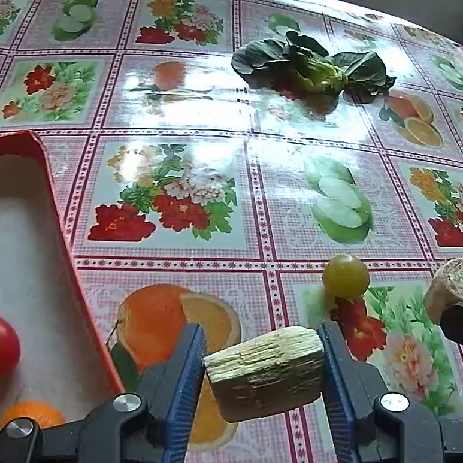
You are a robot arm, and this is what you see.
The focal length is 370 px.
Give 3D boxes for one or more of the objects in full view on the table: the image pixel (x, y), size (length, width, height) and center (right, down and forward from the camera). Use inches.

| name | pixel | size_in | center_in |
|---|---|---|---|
| green grape | [345, 277] | [1.1, 0.7, 0.8] | [2.6, 1.1, 8.2] |

